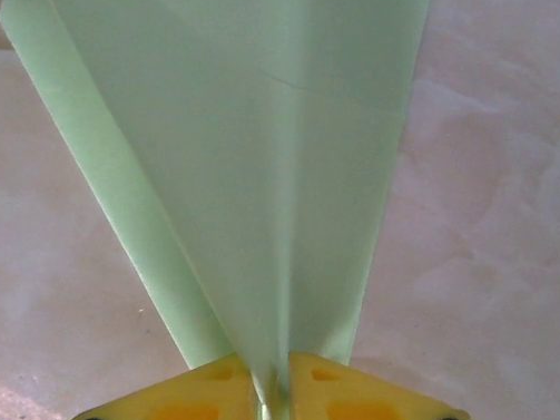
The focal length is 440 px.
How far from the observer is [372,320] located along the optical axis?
98 mm

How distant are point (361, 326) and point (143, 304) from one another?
0.159 ft

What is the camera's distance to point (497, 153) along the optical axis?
0.341ft

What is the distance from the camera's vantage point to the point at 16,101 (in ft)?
0.323

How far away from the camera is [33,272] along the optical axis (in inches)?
3.74

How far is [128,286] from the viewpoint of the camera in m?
0.096

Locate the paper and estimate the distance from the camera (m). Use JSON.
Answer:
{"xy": [249, 159], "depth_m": 0.099}

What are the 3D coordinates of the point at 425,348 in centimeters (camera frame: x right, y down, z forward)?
(3.3, 3.1, 9.8)

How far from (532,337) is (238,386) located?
0.070 metres

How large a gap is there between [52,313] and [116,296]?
1.4cm

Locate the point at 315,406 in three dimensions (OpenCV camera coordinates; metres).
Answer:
(0.005, 0.030, 0.068)

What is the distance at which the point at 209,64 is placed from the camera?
10.2 centimetres

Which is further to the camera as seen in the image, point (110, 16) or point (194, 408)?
point (110, 16)

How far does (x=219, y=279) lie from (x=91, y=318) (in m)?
0.029

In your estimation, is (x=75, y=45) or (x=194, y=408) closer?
(x=194, y=408)

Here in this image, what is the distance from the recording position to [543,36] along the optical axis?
0.108m

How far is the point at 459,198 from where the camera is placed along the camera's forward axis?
102 millimetres
